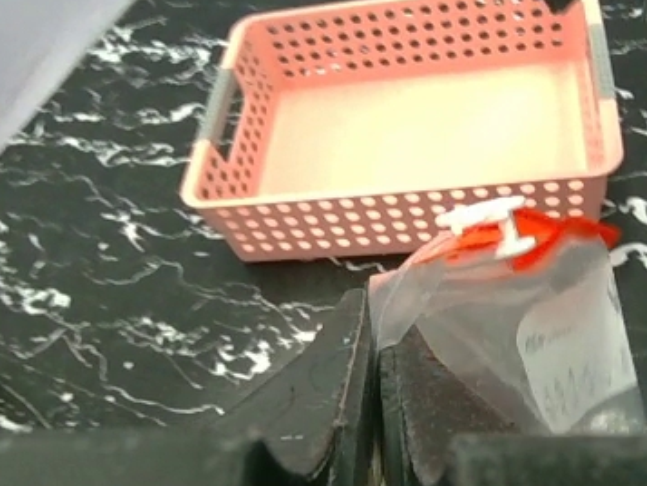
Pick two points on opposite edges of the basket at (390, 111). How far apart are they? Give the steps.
Physical size ≈ 29.5 cm
Opposite edges: (192, 152), (613, 96)
Size in pixels = √((613 - 192)² + (152 - 96)²) = 425 px
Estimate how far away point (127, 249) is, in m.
0.588
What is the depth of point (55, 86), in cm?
75.4
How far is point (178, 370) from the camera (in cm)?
50.4
